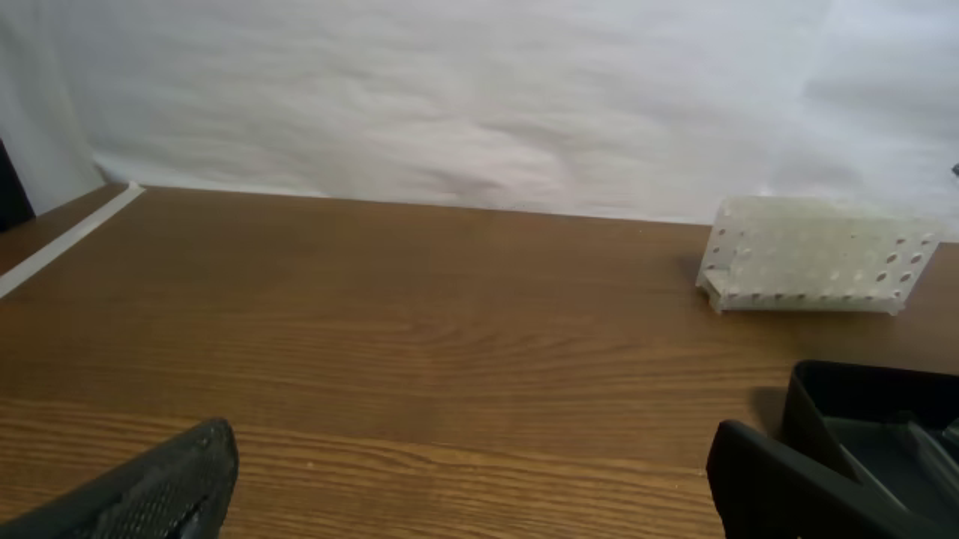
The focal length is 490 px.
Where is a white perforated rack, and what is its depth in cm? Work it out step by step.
Location: (803, 253)
Edge pixels: (818, 309), (820, 200)
Apparent span = sqrt((820 - 818)^2 + (309 - 200)^2) = 109 px
True span ≈ 10.0 cm
Depth = focal length * true span / apparent span = 490 * 10.0 / 109 = 45.0 cm
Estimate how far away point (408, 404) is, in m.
0.336
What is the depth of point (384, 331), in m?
0.407
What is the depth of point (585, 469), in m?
0.294
